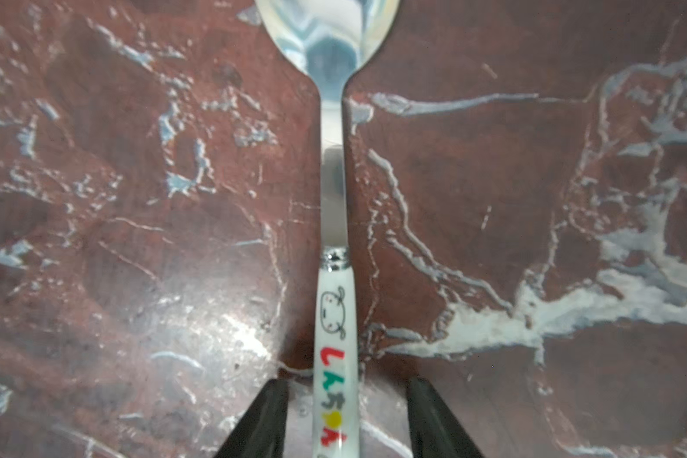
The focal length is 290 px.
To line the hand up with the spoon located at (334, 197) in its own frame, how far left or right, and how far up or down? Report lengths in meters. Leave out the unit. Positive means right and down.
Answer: (-0.004, -0.057)
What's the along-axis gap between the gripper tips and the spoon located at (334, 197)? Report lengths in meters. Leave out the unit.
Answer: 0.017
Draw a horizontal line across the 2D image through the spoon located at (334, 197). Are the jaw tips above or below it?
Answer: below
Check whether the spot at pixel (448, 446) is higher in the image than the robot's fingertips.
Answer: no
